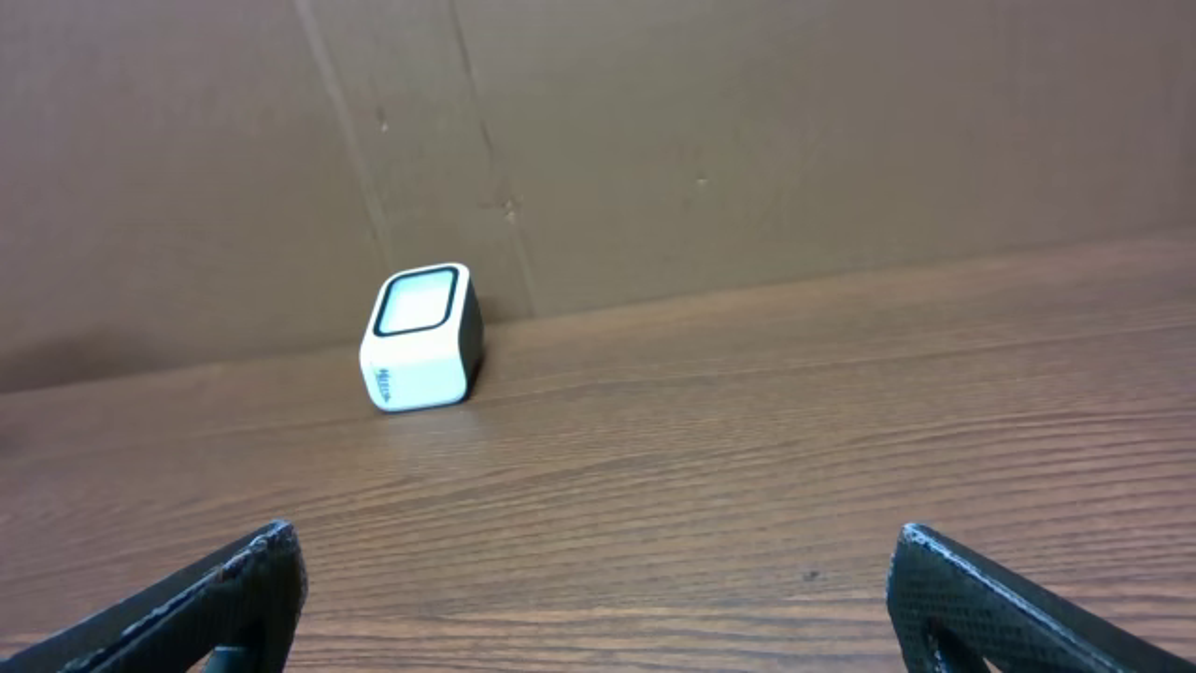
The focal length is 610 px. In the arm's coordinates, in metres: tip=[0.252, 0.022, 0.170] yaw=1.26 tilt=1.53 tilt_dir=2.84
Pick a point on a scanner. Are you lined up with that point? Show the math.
Scanner: at (421, 337)
Going straight down, the gripper lands: below the picture
Error right in the picture ≈ -0.176 m
Error up in the picture ≈ 0.382 m
Picture right, in the arm's axes = (cos(yaw), sin(yaw)) = (cos(1.26), sin(1.26)) = (0.306, 0.952)
Picture up, in the arm's axes = (-sin(yaw), cos(yaw)) = (-0.952, 0.306)
Move = error right × picture right + error up × picture up = -0.176 × (0.306, 0.952) + 0.382 × (-0.952, 0.306) = (-0.418, -0.051) m
Target = tip + move = (0.252, 0.022) + (-0.418, -0.051) = (-0.166, -0.029) m
Length of the move = √((-0.418)² + (-0.051)²) = 0.421 m
Lined up (within 0.02 m)? 0.421 ≥ 0.02, so no
